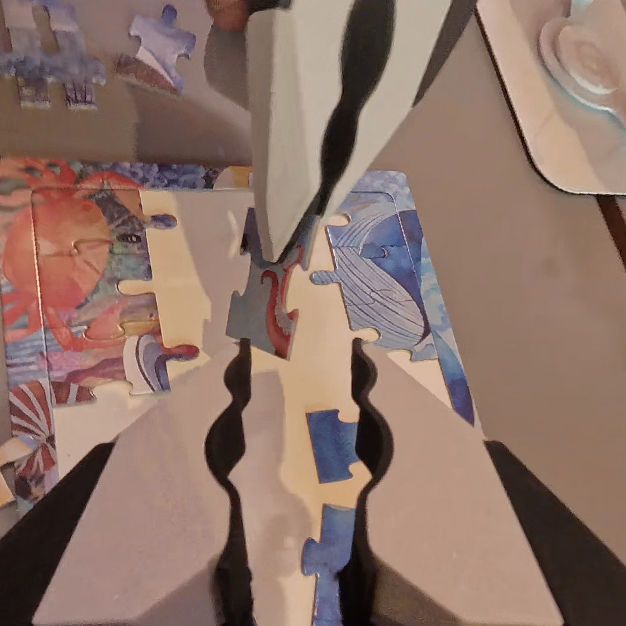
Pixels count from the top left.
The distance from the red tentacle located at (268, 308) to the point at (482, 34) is 0.335 m.
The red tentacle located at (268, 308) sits 0.166 m from the camera.
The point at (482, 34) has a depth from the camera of 0.397 m.
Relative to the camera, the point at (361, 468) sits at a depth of 0.218 m.
